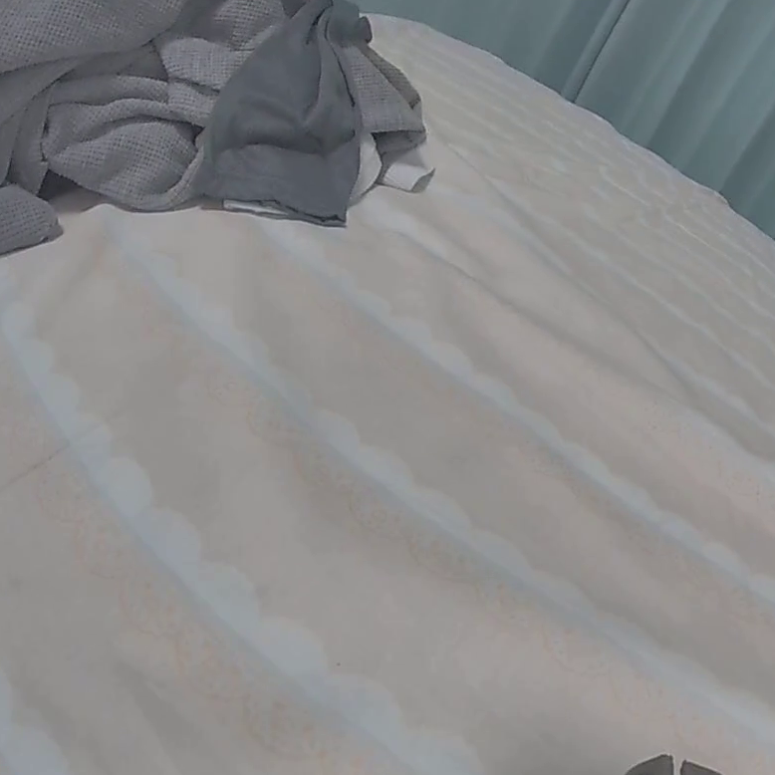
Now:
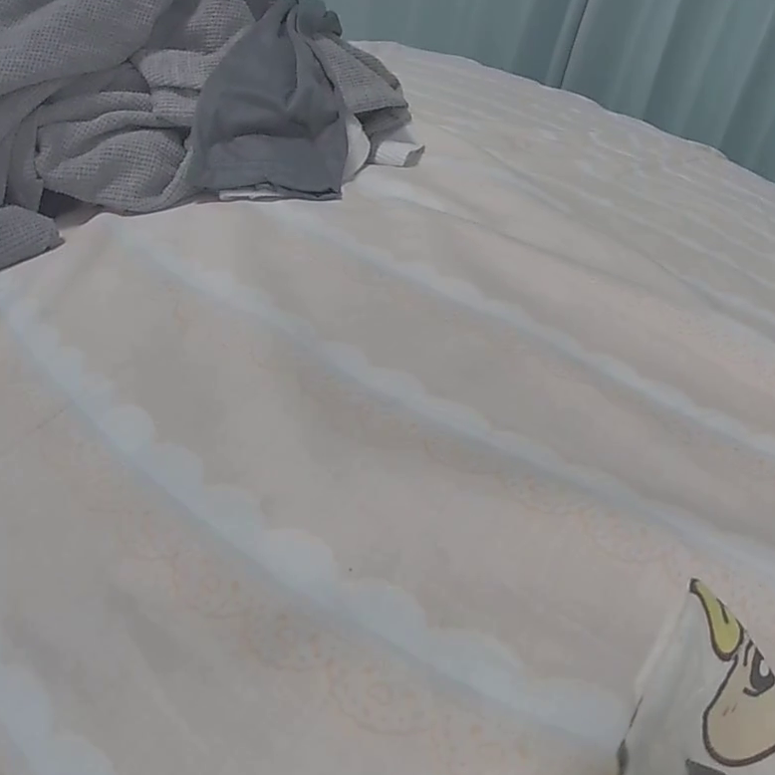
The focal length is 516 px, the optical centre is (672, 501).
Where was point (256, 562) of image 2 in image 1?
[254, 652]
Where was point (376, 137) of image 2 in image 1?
[388, 157]
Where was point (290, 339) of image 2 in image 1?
[284, 403]
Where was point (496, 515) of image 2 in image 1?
[468, 621]
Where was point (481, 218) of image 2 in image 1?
[479, 269]
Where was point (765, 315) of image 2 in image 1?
[735, 404]
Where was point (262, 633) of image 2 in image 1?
[262, 721]
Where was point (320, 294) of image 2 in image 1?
[315, 349]
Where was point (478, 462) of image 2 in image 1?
[455, 564]
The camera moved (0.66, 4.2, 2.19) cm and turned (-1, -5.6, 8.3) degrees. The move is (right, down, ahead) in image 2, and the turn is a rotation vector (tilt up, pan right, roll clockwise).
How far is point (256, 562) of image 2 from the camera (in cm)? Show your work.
Same point in image 1: (254, 652)
Lens distortion: too large to triangulate
Estimated depth ≈ 11.2 cm
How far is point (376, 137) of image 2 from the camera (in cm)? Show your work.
Same point in image 1: (388, 157)
Lens distortion: too large to triangulate
Estimated depth ≈ 30.0 cm
